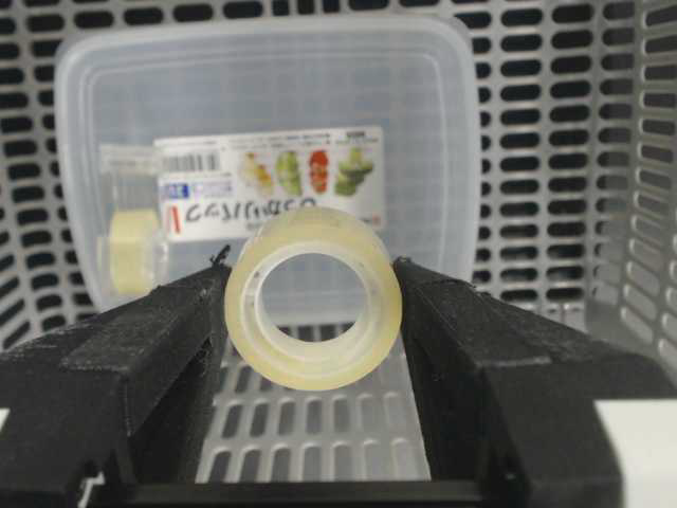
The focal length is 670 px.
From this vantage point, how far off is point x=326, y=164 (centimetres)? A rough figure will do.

34

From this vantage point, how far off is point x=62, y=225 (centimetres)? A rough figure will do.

38

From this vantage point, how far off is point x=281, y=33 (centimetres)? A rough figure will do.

32

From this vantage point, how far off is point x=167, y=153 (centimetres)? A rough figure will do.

34

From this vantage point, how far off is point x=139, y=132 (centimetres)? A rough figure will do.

33

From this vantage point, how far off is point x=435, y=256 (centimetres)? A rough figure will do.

35

